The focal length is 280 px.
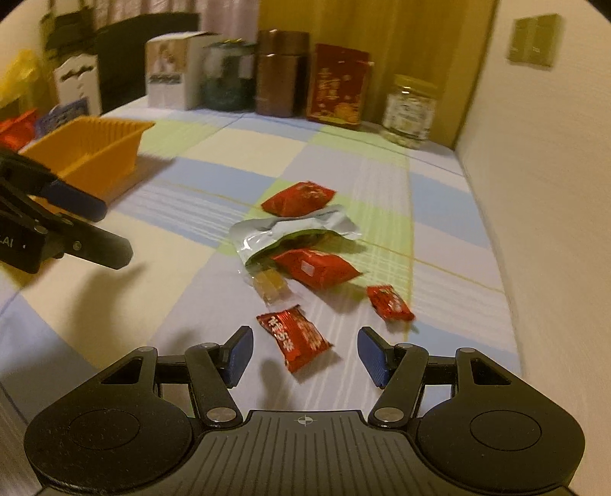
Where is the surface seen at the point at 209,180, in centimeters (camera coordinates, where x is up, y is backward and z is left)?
(10.5, -33.8, 12.0)

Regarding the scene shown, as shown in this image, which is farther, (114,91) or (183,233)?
(114,91)

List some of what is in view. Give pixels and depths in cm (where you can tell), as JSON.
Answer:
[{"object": "small clear-wrapped amber sweet", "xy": [269, 286]}, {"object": "checked cloth", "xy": [199, 160], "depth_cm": 37.7}, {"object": "silver pouch", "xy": [290, 229], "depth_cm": 24.5}, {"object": "orange tray", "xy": [92, 149], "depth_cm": 36.5}, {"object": "larger red packet", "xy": [317, 267], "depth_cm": 21.3}]

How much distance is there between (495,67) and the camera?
0.352 meters

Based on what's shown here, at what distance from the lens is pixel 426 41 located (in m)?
0.426

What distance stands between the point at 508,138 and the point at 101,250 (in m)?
0.492

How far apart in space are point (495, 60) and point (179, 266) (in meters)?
0.633

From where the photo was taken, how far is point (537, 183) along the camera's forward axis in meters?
0.235

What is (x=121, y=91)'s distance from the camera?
743 millimetres

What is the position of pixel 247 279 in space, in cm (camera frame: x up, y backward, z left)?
(-1.3, -23.1, 4.6)

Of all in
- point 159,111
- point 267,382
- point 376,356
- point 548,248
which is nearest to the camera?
point 376,356

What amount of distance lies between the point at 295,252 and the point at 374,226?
0.404 feet

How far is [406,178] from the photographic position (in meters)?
0.411

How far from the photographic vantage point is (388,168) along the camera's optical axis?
0.429 m

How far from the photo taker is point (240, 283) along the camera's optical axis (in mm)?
227

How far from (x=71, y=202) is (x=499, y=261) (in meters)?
0.439

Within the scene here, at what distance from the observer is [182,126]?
482mm

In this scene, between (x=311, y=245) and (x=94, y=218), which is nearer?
(x=94, y=218)
